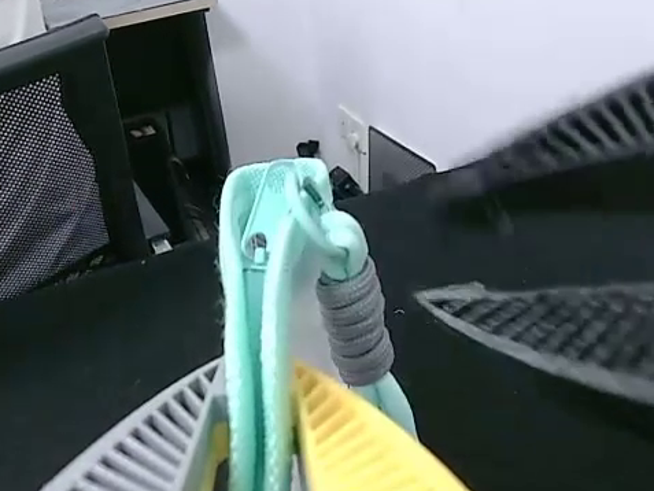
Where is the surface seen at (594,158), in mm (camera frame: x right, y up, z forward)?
(51, 17, 125)

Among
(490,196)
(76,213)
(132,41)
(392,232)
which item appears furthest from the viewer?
(132,41)

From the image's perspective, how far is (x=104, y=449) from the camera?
96 millimetres

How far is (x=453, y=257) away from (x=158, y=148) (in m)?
1.064

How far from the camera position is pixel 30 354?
1.285 ft

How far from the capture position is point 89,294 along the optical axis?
1.424ft

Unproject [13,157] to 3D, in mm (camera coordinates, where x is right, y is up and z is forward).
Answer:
(-291, 82, 565)

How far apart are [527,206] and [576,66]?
0.852 m

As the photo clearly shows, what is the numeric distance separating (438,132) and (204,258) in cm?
84.9

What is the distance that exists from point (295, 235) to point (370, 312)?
0.030 metres

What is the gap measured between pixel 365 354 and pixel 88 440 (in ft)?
0.831

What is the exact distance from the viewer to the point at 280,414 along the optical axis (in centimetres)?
10.6

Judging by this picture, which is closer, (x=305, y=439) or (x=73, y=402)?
(x=305, y=439)

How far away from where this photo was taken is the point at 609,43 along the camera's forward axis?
33.08 inches

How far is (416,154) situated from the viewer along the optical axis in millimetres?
1269

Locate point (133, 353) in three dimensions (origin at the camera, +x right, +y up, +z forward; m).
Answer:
(-0.123, -0.068, 0.387)

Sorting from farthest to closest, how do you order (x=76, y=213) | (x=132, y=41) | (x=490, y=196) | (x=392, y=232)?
(x=132, y=41) > (x=76, y=213) > (x=392, y=232) > (x=490, y=196)

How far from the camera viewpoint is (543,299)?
0.389ft

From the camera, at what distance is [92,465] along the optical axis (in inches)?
3.64

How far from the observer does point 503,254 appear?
442 mm

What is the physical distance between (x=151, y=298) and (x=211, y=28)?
114.0 cm

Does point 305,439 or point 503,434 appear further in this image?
point 503,434

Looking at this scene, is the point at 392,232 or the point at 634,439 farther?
the point at 392,232
